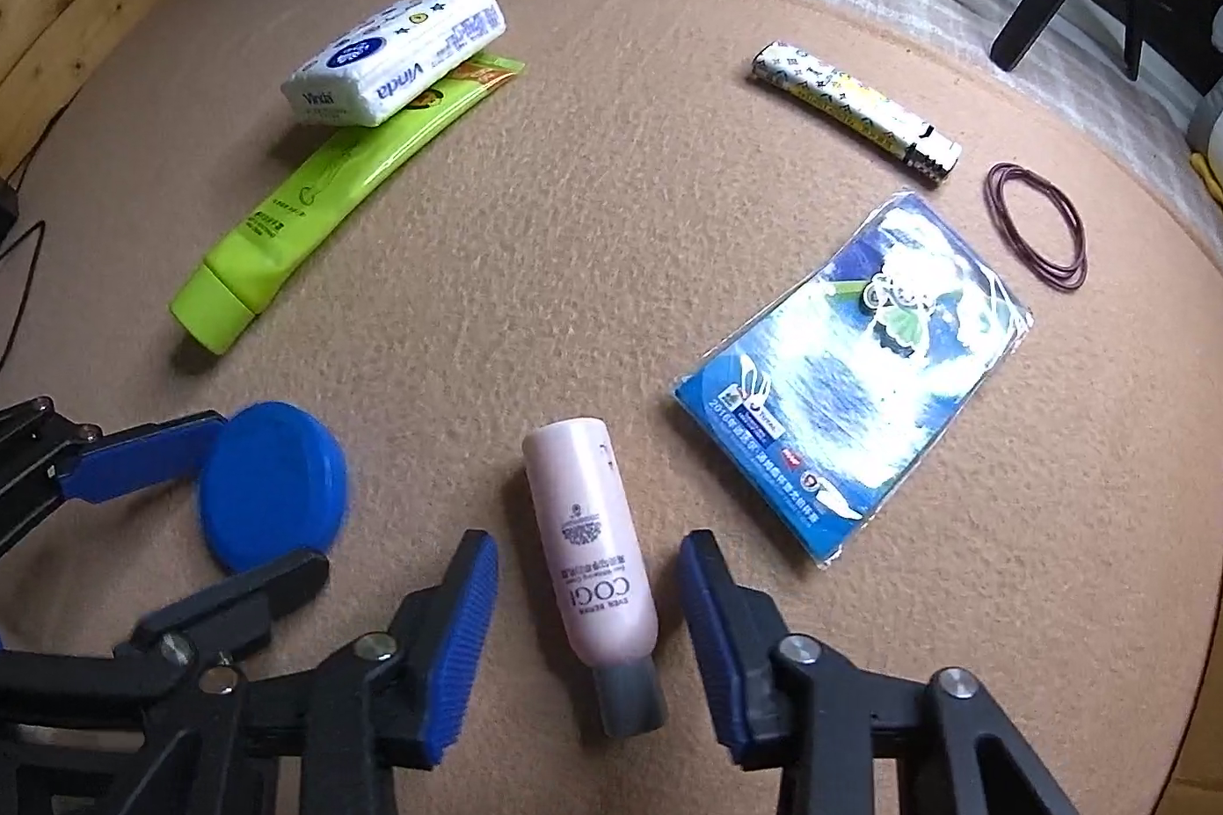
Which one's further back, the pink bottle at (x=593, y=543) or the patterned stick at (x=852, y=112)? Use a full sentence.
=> From the camera's viewpoint, the farther of the pink bottle at (x=593, y=543) and the patterned stick at (x=852, y=112) is the patterned stick.
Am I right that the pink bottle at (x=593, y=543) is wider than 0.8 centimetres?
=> Yes.
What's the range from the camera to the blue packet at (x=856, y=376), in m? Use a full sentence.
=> Looking through the camera, the blue packet at (x=856, y=376) is about 0.129 metres away.
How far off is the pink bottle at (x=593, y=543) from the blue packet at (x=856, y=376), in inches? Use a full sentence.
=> The 3D distance between the blue packet at (x=856, y=376) and the pink bottle at (x=593, y=543) comes to 3.2 inches.
